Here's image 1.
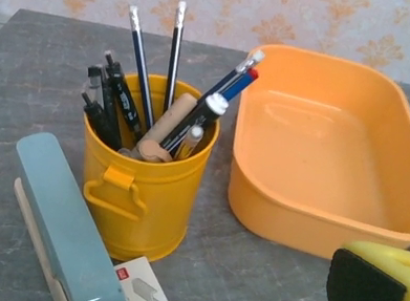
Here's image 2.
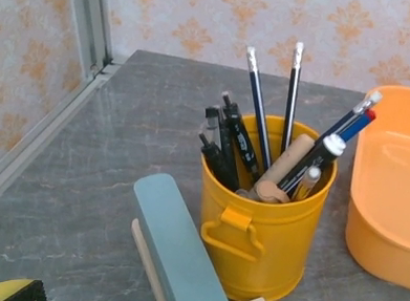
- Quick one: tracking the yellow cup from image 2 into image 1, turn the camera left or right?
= left
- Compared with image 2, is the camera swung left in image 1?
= no
